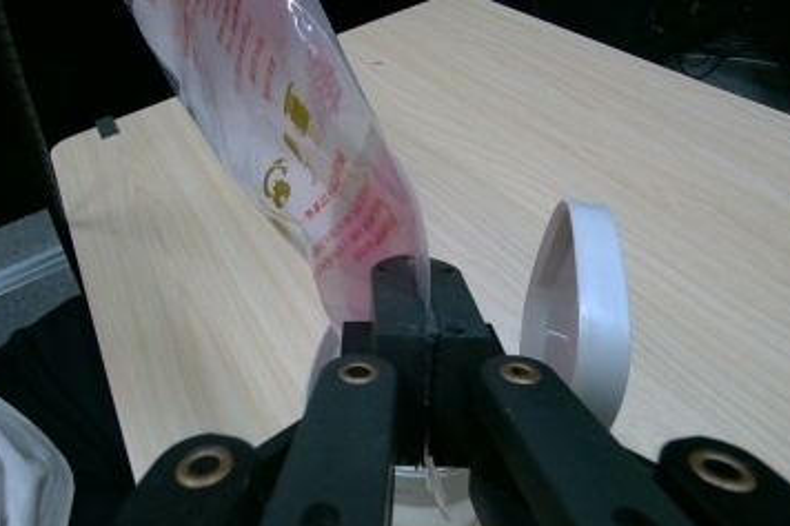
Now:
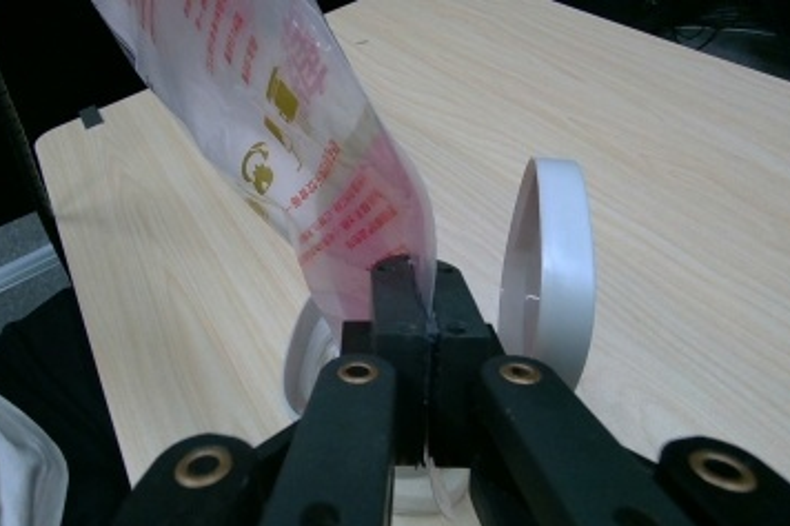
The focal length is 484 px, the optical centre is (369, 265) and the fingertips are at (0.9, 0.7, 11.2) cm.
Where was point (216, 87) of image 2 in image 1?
[243, 107]
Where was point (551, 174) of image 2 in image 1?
[584, 217]
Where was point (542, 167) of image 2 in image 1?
[575, 211]
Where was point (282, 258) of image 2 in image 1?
[296, 276]
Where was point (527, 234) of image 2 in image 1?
[551, 270]
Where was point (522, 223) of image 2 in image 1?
[548, 259]
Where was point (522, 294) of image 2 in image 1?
[544, 327]
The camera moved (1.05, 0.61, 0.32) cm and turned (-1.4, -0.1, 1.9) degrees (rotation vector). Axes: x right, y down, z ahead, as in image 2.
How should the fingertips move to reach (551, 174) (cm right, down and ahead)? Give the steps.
Same point in image 1: (584, 217)
Lens distortion: small
Without the rotation = (584, 217) rotated by (1.4, 0.1, -1.9) degrees = (584, 198)
Parallax in x = 584 - 551 = 33 px
Pixels from centre = 584 - 369 = 215 px
Depth = (focal length * move right - pixels from centre * move ahead) / parallax = (484 * 1.05 - 215 * 0.32) / 33 = (508.2 - 68.8) / 33 = 439.4 / 33 = 13.3 cm
Right of the camera = (x - centre x) * depth / focal length = (551 - 369) * 13.3 / 484 = 5.0 cm
Down from the camera = (y - centre y) * depth / focal length = (174 - 265) * 13.3 / 484 = -2.5 cm
Offset = (right, down, depth) - fingertips = (5.0, -2.5, 13.3) - (0.9, 0.7, 11.2) = (4.1, -3.2, 2.1) cm
Between the fingers? no
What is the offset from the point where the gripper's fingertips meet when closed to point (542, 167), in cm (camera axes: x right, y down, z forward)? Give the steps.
Same point in image 1: (575, 211)
Lens distortion: small
Without the rotation = (575, 211) rotated by (1.4, 0.1, -1.9) degrees = (575, 192)
Parallax in x = 575 - 542 = 33 px
Pixels from centre = 575 - 369 = 206 px
Depth = (focal length * move right - pixels from centre * move ahead) / parallax = (484 * 1.05 - 206 * 0.32) / 33 = (508.2 - 65.92) / 33 = 442.28 / 33 = 13.4 cm
Right of the camera = (x - centre x) * depth / focal length = (542 - 369) * 13.4 / 484 = 4.8 cm
Down from the camera = (y - centre y) * depth / focal length = (167 - 265) * 13.4 / 484 = -2.7 cm
Offset = (right, down, depth) - fingertips = (4.8, -2.7, 13.4) - (0.9, 0.7, 11.2) = (3.9, -3.4, 2.2) cm
Between the fingers? no
